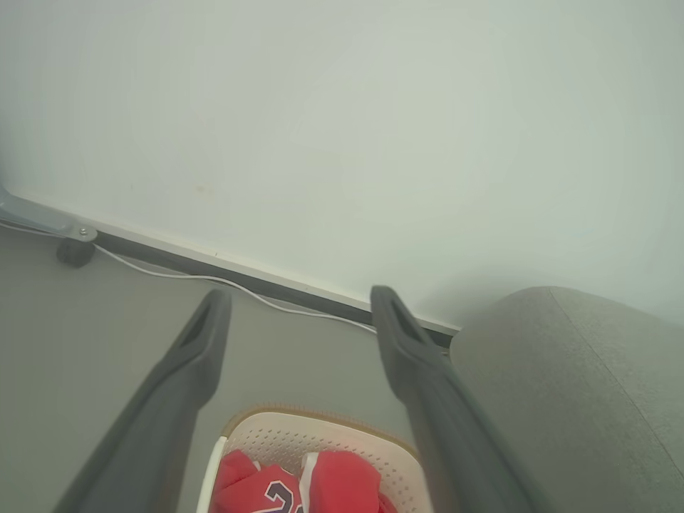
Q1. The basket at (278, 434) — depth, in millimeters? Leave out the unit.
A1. 462

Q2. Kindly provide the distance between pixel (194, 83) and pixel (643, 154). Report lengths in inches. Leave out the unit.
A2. 30.0

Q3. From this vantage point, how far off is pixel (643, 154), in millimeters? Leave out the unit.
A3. 635

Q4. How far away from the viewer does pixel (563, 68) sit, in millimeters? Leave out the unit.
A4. 544

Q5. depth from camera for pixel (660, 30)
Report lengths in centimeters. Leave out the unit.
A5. 51.5

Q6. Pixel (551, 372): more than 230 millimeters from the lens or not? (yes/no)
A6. yes

